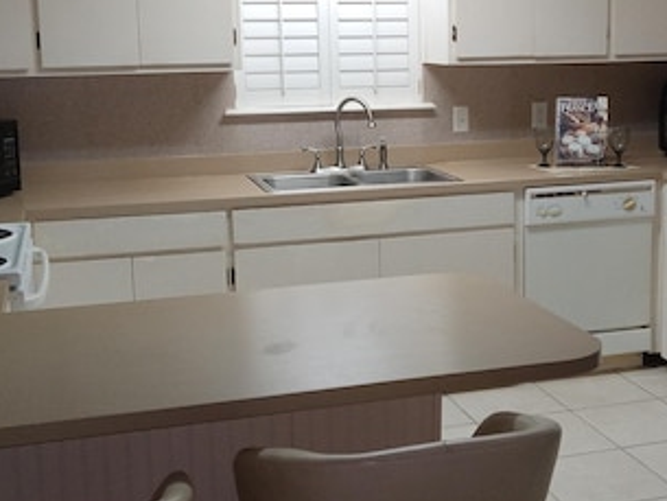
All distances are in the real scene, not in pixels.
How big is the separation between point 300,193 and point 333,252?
268mm

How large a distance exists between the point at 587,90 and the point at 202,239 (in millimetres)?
2125

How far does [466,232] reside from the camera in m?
4.04

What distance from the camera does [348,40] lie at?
14.4 feet

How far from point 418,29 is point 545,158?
0.82 m

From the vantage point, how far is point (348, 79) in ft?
14.6

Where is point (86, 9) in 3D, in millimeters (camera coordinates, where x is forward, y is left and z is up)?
(3798, 937, 918)

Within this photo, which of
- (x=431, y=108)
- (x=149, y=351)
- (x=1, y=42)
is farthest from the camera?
(x=431, y=108)

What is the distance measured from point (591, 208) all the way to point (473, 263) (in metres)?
0.57

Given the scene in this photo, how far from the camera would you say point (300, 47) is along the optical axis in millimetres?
4324

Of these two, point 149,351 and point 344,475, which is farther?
point 149,351

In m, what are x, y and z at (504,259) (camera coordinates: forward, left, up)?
(4.10, -0.71, -0.04)

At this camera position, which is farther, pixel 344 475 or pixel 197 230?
pixel 197 230

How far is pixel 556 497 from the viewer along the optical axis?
3.21 m

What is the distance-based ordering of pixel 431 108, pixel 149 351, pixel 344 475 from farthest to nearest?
pixel 431 108 → pixel 149 351 → pixel 344 475

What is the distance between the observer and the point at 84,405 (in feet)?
5.24

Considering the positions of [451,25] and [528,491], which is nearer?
[528,491]

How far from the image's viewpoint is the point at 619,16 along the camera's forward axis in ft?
14.1

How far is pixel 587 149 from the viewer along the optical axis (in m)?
4.37

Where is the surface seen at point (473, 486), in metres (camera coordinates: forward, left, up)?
(1.44, -0.20, -0.34)

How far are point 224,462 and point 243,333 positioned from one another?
0.25 metres

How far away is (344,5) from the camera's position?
4.34 metres

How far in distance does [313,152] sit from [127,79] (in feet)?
2.77
